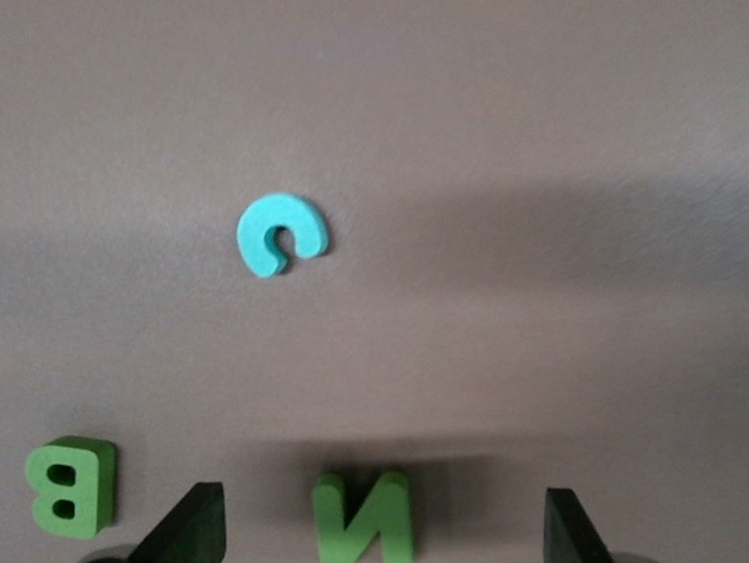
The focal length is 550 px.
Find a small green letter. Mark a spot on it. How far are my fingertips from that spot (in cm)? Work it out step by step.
Where the fingertips would meet: pixel (385, 513), depth: about 16.4 cm
Small green letter: pixel (70, 471), depth: about 17.9 cm
Ahead = object depth - fingertip depth = 17.9 - 16.4 = 1.5 cm
Right of the fingertips: about -10.6 cm
Down from the fingertips: about -0.8 cm
Straight-line distance = sqrt(ahead^2 + right^2 + down^2) = sqrt(1.5^2 + (-10.6)^2 + (-0.8)^2) = 10.7 cm
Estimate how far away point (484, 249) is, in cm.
16.4
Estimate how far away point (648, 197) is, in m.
0.159
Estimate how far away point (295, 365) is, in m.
0.172
